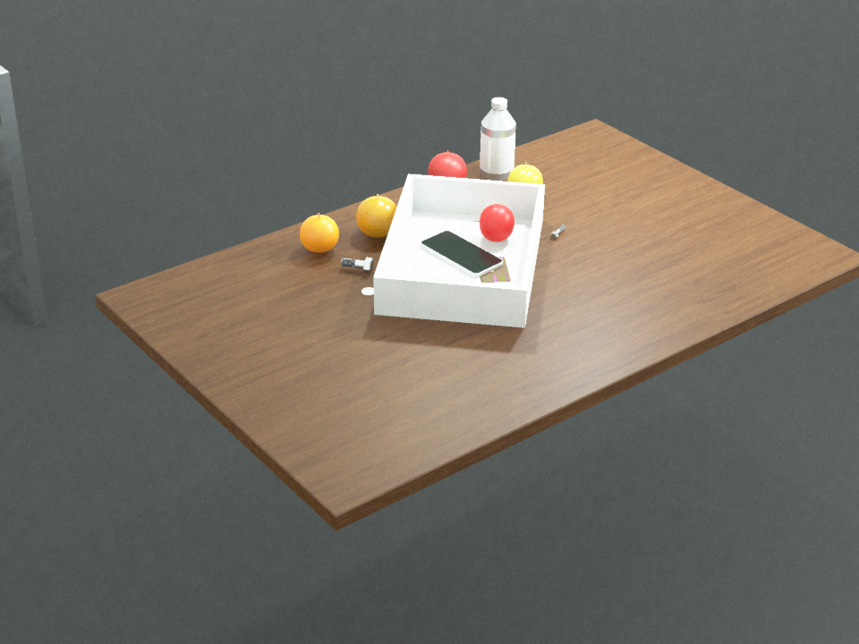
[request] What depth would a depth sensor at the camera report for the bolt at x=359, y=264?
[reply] 2.66 m
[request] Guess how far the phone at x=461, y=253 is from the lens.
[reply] 2.71 m
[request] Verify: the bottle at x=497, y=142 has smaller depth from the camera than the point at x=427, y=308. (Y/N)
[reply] N
